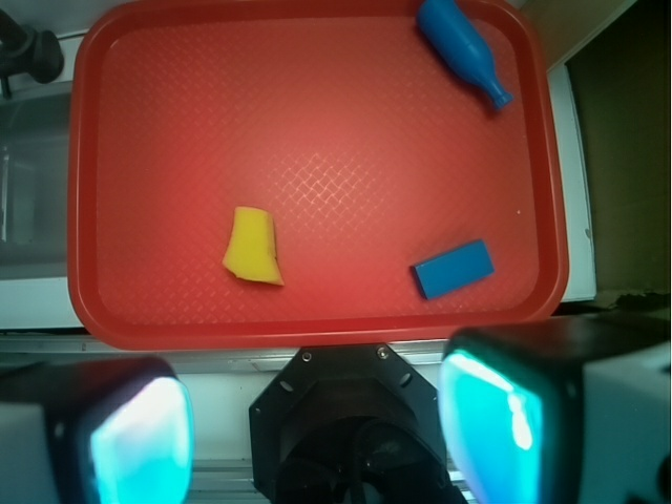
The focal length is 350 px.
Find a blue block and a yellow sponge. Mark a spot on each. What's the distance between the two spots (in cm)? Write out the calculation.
Blue block: pixel (453, 270), depth: about 29.7 cm
Yellow sponge: pixel (254, 246), depth: about 29.6 cm
Difference across the image: about 17.2 cm
Depth difference = 29.7 - 29.6 = 0.1 cm
Total distance = sqrt(difference across the image^2 + depth difference^2) = sqrt(17.2^2 + 0.1^2) = 17.2 cm
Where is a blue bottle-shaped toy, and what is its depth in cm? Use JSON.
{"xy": [463, 47], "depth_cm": 29.2}
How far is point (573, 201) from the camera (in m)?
0.323
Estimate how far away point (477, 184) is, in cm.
31.3
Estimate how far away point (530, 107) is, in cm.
31.0
